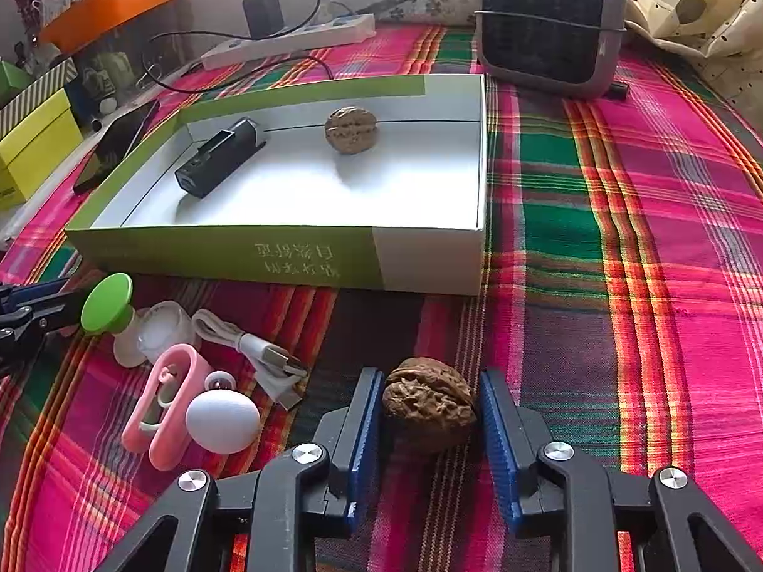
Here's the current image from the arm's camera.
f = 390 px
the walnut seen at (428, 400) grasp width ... 1 inch.
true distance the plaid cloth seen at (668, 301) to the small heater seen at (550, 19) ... 8 inches.
